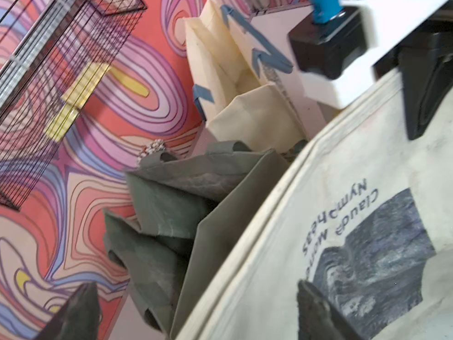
**Question:** Project the fingertip-to-canvas bag at (407, 225) vector onto the approach axis: how long is it?
(A) 12.9 cm (B) 2.7 cm (C) 5.9 cm
**Answer:** (A) 12.9 cm

**Question:** is the canvas bag at (407, 225) on the gripper's right side
(A) No (B) Yes
**Answer:** (B) Yes

